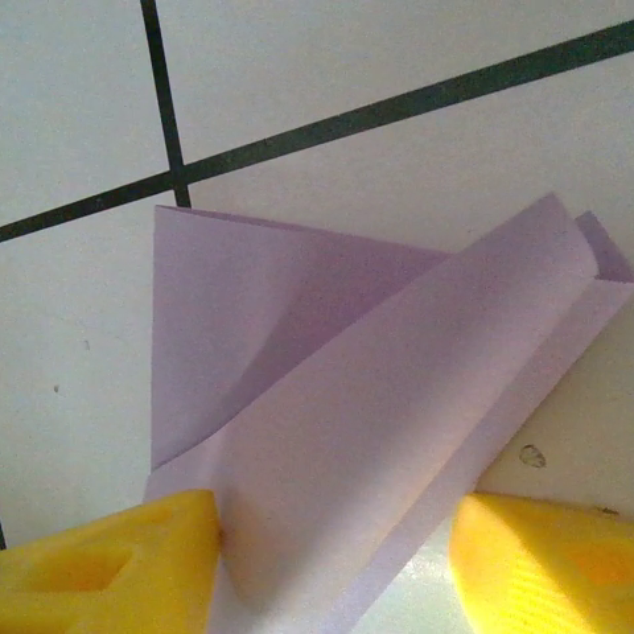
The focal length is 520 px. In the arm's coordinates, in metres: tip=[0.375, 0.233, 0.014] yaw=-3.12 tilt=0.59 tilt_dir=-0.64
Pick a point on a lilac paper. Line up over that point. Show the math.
Lilac paper: pixel (340, 465)
Spot straight below the gripper: (341, 515)
Gap right in the image: about 0.000 m
Gap up in the image: about 0.010 m
Image right, in the arm's axes = (cos(yaw), sin(yaw)) = (cos(-3.12), sin(-3.12)) = (-1.000, -0.022)
Image up, in the arm's axes = (-sin(yaw), cos(yaw)) = (0.022, -1.000)
Move = gap right * image right + gap up * image up = 0.000 * (-1.000, -0.022) + 0.010 * (0.022, -1.000) = (0.000, -0.010) m
Target = tip + move = (0.375, 0.233) + (0.000, -0.010) = (0.375, 0.223) m
Distance to move = sqrt(0.000^2 + (-0.010)^2) = 0.010 m
Lined up already (within 0.02 m)? 0.010 < 0.02, so yes
